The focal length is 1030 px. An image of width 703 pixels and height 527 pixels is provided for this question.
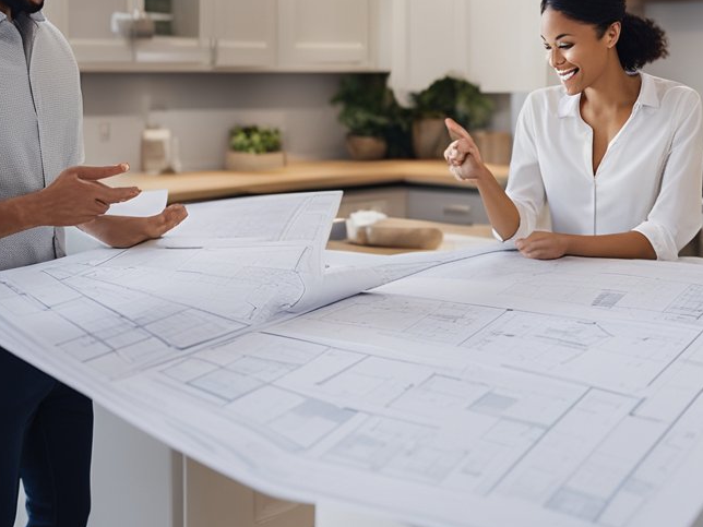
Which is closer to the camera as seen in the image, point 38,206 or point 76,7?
point 38,206

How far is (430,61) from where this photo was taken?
509 cm

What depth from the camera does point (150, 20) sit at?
14.6 feet

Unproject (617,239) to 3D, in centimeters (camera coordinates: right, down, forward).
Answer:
(50, -5, 194)

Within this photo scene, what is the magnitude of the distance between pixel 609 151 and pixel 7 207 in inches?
49.6

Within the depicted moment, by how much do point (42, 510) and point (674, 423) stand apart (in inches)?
53.5

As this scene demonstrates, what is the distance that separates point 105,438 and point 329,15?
3.36 metres

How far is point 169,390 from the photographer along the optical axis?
40.7 inches

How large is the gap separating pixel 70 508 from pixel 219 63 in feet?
10.3

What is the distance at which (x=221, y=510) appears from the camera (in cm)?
233

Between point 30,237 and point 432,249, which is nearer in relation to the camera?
point 30,237

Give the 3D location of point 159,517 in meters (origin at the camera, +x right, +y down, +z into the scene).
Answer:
(-0.41, 0.54, 2.24)

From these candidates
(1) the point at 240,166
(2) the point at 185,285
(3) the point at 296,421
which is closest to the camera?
(3) the point at 296,421

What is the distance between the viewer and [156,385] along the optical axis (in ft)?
3.43

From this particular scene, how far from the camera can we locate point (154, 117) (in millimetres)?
4980

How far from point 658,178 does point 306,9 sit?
3.20 meters

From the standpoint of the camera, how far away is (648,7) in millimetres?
4686

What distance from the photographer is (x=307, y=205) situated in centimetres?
171

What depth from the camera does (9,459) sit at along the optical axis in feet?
5.57

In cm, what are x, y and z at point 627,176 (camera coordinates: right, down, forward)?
(59, -19, 216)

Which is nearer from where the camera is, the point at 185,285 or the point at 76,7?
the point at 185,285

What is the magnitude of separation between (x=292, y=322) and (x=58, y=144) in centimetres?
74

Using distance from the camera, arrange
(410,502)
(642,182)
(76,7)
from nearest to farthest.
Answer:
1. (410,502)
2. (642,182)
3. (76,7)
